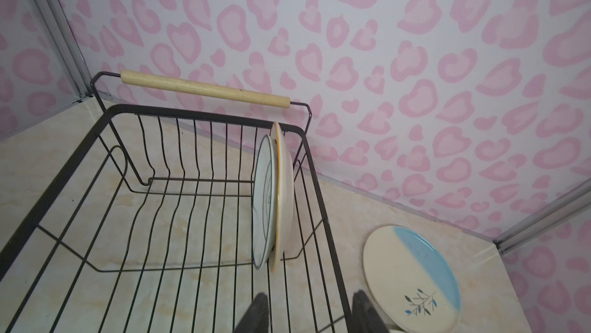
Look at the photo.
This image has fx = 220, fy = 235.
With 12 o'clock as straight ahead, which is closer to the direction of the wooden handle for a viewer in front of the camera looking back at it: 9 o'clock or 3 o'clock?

3 o'clock

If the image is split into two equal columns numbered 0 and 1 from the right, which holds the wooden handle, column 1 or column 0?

column 1

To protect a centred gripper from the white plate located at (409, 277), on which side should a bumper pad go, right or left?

right

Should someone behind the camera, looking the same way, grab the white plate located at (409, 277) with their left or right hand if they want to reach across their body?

left

